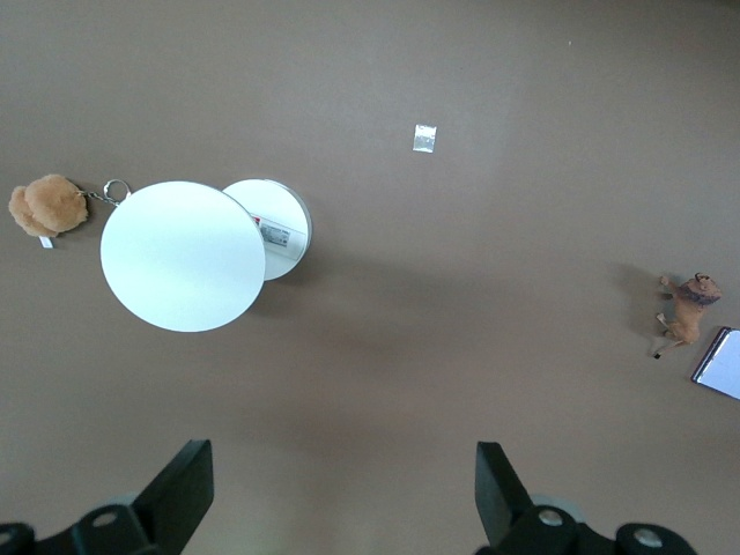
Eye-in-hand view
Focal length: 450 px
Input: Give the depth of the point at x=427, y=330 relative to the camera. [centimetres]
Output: 58 centimetres
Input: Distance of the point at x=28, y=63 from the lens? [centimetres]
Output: 50 centimetres
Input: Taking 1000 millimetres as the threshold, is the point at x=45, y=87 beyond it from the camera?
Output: no
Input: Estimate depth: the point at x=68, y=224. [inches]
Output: 20 inches
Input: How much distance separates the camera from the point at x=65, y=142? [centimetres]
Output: 52 centimetres
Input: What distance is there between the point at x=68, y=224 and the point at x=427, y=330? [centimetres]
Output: 45 centimetres
